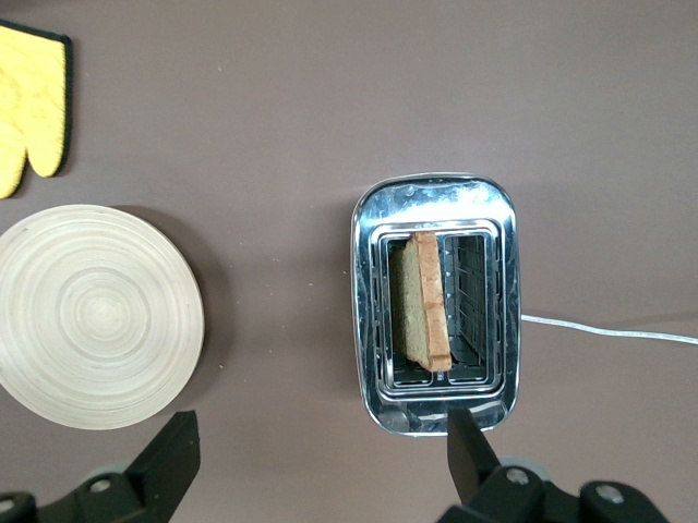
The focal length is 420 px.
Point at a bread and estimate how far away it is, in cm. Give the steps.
Position in the image: (420, 332)
Edges: (410, 239), (424, 367)
Size in the image = sqrt((424 - 410)^2 + (367 - 239)^2) = 129 px
Real size ≈ 11.0 cm
Depth = focal length * real size / size in the image = 420 * 11.0 / 129 = 35.8 cm
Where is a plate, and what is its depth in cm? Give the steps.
Position in the image: (103, 309)
Edges: (101, 207), (101, 428)
Size in the image = 428 - 207 = 221 px
Real size ≈ 29.8 cm
Depth = focal length * real size / size in the image = 420 * 29.8 / 221 = 56.6 cm
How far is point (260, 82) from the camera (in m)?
0.547
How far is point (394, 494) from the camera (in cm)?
59.9
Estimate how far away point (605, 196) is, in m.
0.548
